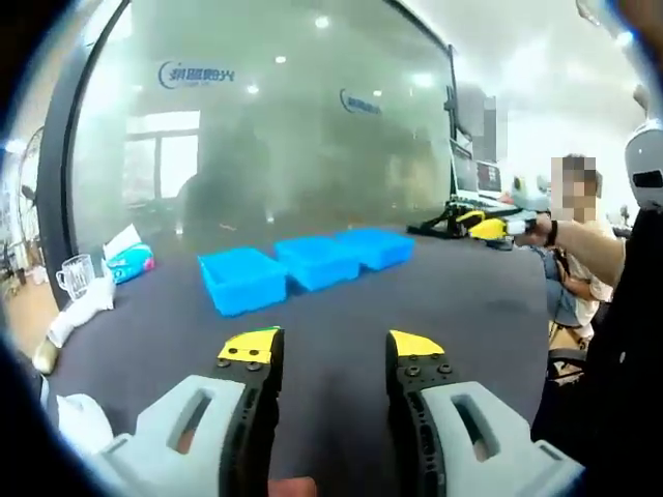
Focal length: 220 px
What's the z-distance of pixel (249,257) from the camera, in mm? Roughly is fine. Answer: About 414 mm
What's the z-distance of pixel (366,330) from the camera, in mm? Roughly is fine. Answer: About 257 mm
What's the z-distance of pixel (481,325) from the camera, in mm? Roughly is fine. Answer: About 240 mm
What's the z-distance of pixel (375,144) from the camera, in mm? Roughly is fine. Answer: About 849 mm
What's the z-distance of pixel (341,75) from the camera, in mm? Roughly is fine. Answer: About 676 mm
